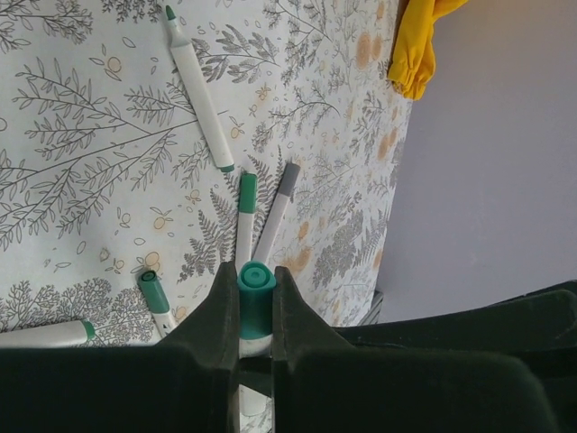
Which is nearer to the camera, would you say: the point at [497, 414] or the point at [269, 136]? The closer one is the point at [497, 414].
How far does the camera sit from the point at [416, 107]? Maybe 70.7 cm.
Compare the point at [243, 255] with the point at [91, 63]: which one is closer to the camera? The point at [91, 63] is nearer the lens.
